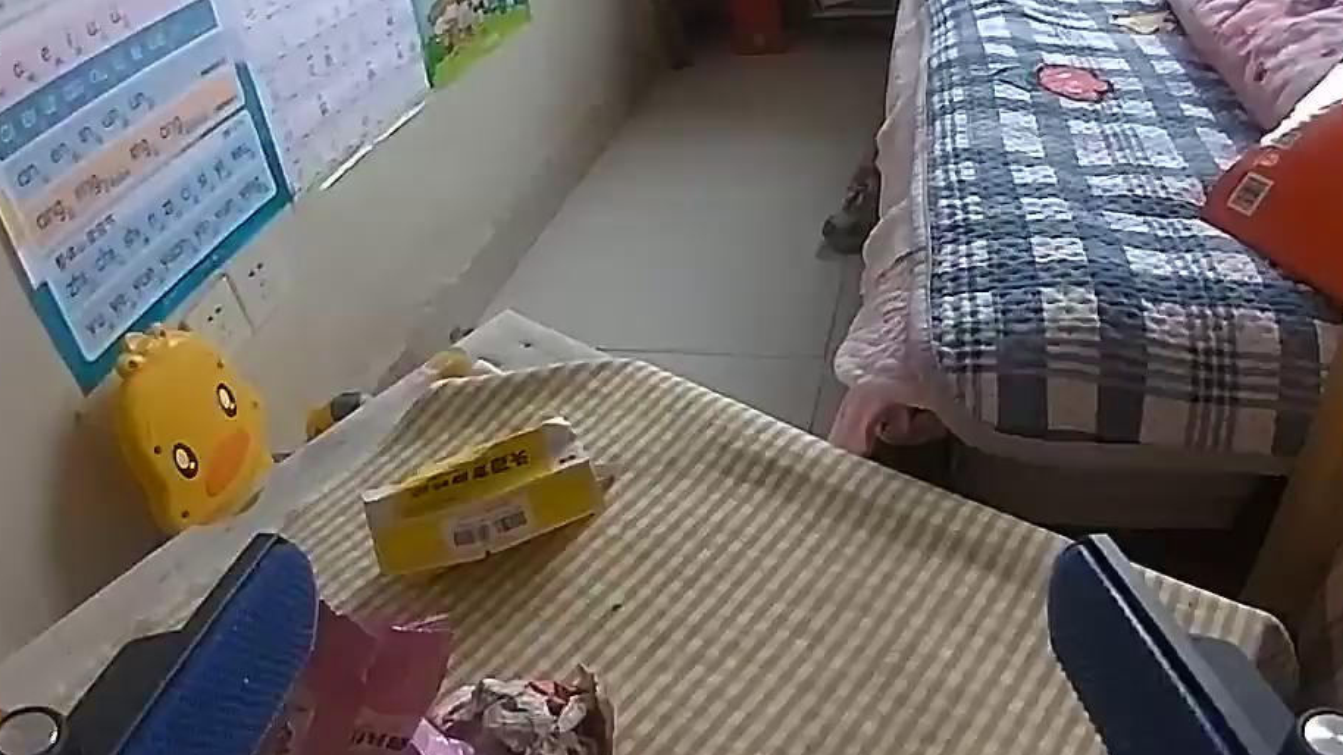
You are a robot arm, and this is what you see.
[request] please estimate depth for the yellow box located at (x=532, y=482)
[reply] I'd estimate 44.6 centimetres.
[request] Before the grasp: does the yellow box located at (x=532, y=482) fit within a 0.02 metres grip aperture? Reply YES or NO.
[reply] NO
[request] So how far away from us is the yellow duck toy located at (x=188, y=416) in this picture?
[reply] 80.0 centimetres from the camera.
